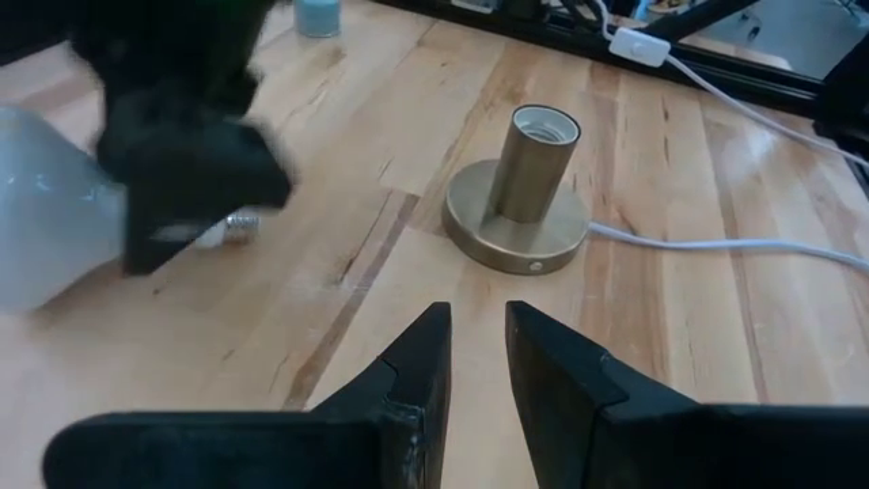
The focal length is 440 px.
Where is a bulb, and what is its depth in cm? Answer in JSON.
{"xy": [49, 223], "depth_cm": 18.5}
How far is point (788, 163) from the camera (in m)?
0.411
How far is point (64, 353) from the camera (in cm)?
20.3
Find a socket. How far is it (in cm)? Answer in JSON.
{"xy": [523, 190], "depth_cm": 26.3}
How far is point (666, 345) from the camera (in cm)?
25.2
